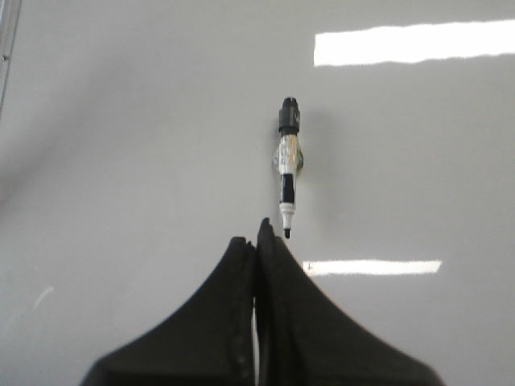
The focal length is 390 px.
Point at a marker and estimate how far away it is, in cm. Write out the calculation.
Location: (288, 158)
Edges: (288, 97), (288, 238)
Size in pixels = 238 - 97 = 141 px
True size ≈ 13.9 cm
Distance from the camera = focal length × true size / size in pixels = 390 × 13.9 / 141 = 38.4 cm
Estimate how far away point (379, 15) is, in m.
0.440
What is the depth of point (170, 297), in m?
0.363
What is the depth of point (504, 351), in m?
0.337
